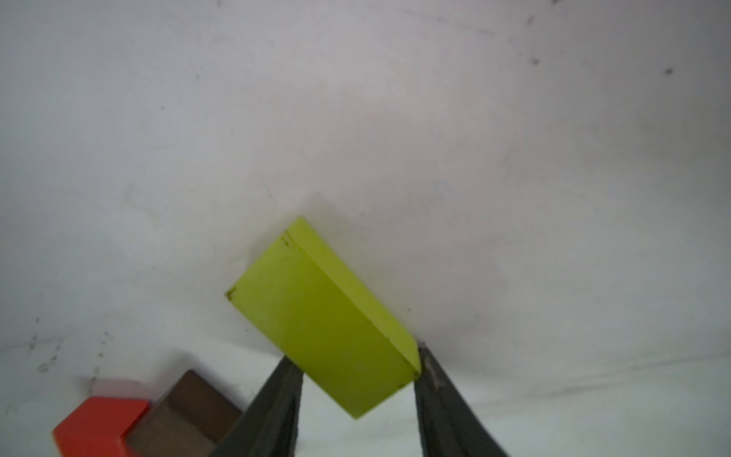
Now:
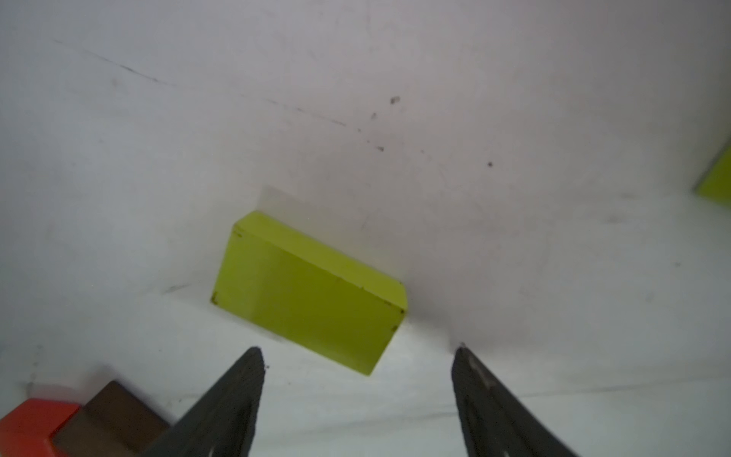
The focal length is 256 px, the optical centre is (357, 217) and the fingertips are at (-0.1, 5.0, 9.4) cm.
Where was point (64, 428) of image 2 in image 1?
[139, 426]
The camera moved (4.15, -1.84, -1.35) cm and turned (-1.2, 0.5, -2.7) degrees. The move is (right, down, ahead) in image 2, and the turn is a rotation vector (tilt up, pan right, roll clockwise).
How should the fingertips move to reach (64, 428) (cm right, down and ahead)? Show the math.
Same point in image 1: (139, 426)
Lens distortion: small
Without the rotation = (139, 426) rotated by (1.2, -0.5, 2.7) degrees = (129, 408)
Disparity in x = 129 - 64 = 65 px
Pixels from centre = 129 - 357 = -228 px
Depth = (focal length · move right - pixels from centre · move ahead) / disparity = (256 · 4.15 - (-228) · (-1.35)) / 65 = (1062.4 - 307.8) / 65 = 754.6 / 65 = 11.6 cm
Right of the camera ≈ -13.3 cm
Down from the camera ≈ 9.0 cm
Offset = (right, down, depth) - fingertips = (-13.3, 9.0, 11.6) - (-0.1, 5.0, 9.4) = (-13.2, 4.0, 2.2) cm
Between the fingers? no
